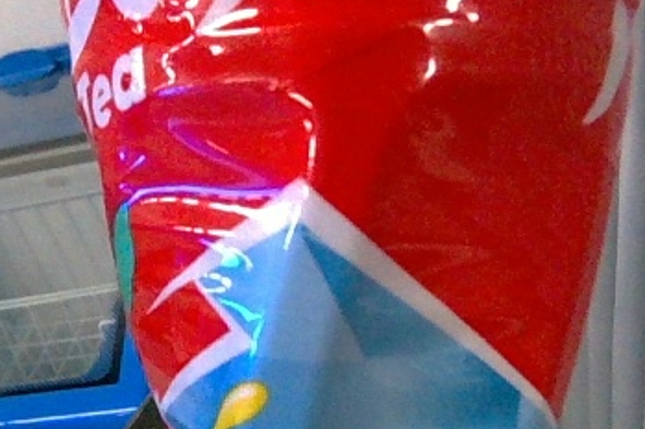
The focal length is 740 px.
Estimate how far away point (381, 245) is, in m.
0.061
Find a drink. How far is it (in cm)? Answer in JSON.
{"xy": [357, 139], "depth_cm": 6.0}
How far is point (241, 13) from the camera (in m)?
0.062
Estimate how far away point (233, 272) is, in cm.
6.4
